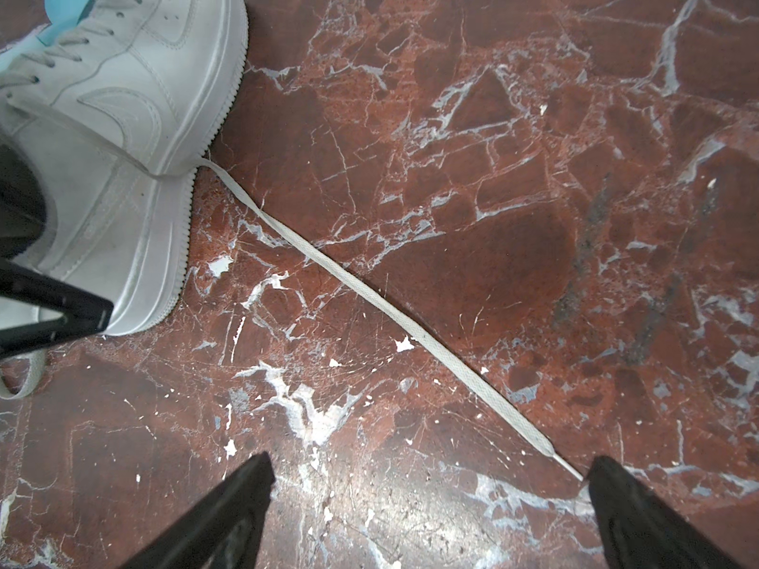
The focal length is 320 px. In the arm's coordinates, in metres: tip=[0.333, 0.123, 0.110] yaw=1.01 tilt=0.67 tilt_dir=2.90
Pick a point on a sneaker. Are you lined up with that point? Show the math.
Sneaker: pixel (119, 147)
Spot straight below the gripper: (464, 405)
Error right in the picture: about -0.199 m
Error up in the picture: about 0.148 m
Picture right, in the arm's axes = (cos(yaw), sin(yaw)) = (cos(1.01), sin(1.01)) = (0.532, 0.847)
Picture up, in the arm's axes = (-sin(yaw), cos(yaw)) = (-0.847, 0.532)
Move = error right * picture right + error up * picture up = -0.199 * (0.532, 0.847) + 0.148 * (-0.847, 0.532) = (-0.231, -0.090) m
New position = tip + move = (0.333, 0.123) + (-0.231, -0.090) = (0.102, 0.033) m
Length of the move = sqrt((-0.231)^2 + (-0.090)^2) = 0.248 m
Lined up (within 0.02 m)? 0.248 >= 0.02, so no
